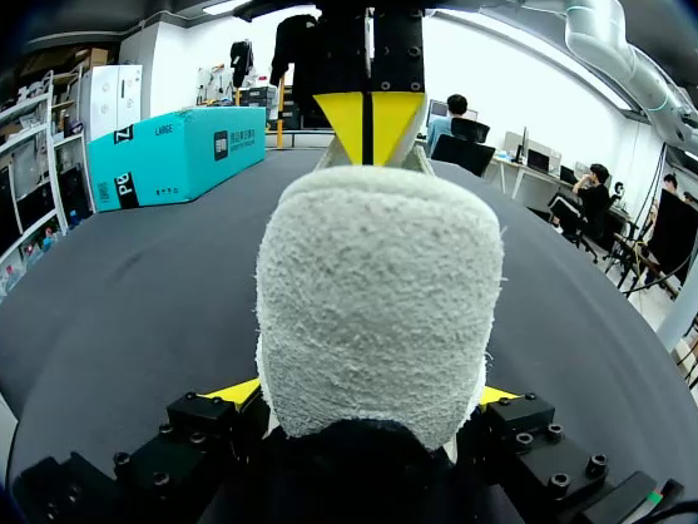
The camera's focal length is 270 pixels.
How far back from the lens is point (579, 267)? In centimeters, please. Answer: 29cm
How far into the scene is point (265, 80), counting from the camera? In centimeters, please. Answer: 255cm
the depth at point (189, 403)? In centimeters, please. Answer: 6cm
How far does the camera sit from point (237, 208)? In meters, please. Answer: 0.35m
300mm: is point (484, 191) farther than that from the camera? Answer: Yes
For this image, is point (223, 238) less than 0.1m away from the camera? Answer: No
